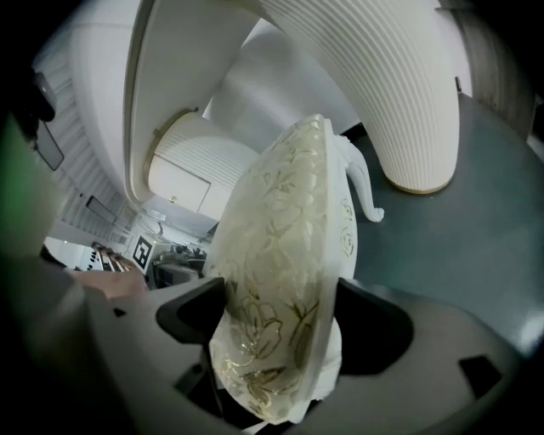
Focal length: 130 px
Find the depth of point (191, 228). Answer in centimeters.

I'd estimate 288.9 cm.

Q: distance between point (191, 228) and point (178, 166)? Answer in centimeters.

approx 317.2 cm

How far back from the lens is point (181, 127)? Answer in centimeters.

31.9 cm, roughly.

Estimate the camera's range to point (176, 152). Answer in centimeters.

Maybe 31.6 cm.

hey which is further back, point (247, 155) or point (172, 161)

The farther one is point (247, 155).

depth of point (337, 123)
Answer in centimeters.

The depth is 52.7 cm.

